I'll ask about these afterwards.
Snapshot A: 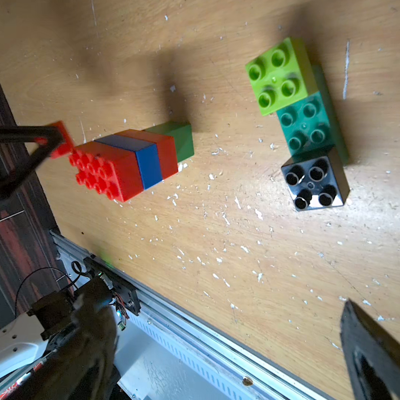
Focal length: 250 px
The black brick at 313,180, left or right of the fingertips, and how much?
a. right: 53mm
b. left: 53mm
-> a.
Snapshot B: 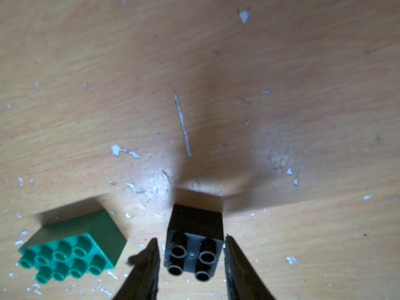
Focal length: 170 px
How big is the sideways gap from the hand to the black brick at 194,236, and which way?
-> right: 3mm
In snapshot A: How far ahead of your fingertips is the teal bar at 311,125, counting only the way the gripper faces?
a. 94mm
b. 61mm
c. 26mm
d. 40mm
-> a.
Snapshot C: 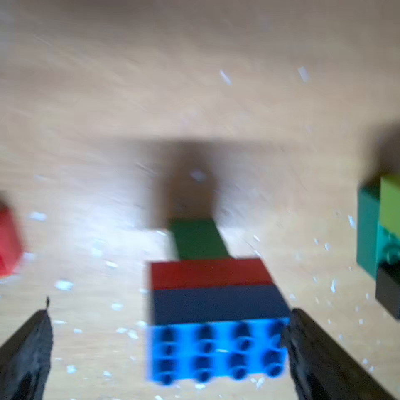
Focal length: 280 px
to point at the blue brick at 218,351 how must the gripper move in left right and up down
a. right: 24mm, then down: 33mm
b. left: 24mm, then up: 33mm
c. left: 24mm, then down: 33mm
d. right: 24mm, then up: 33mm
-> a.
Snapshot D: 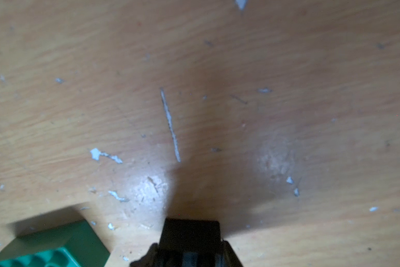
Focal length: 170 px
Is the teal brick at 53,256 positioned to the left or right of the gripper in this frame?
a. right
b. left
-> b.
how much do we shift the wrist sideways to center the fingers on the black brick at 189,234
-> right: 2mm
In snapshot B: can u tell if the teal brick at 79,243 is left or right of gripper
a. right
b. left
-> b.
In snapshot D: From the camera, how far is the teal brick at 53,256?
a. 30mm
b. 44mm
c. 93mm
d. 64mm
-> c.
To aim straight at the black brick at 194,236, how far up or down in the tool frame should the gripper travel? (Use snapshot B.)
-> up: 10mm
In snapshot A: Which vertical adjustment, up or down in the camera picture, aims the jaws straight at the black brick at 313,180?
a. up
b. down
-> a.
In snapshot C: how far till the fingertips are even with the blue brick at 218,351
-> 11mm
